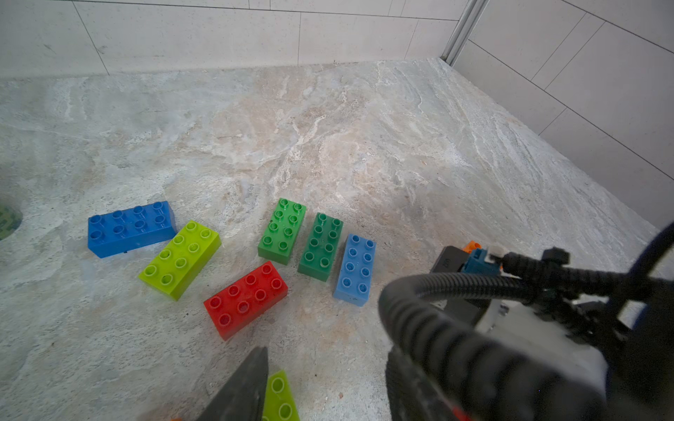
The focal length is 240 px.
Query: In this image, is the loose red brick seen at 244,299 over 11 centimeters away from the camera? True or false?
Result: true
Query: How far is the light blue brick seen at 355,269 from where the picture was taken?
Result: approximately 23.0 centimeters
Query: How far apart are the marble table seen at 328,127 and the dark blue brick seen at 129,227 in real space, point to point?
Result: approximately 28.4 centimeters
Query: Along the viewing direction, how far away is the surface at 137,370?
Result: approximately 17.4 centimeters
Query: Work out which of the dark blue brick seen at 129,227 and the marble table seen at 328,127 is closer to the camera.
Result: the dark blue brick
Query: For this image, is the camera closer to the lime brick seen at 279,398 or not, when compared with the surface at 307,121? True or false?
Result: true
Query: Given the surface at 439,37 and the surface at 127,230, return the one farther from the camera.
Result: the surface at 439,37
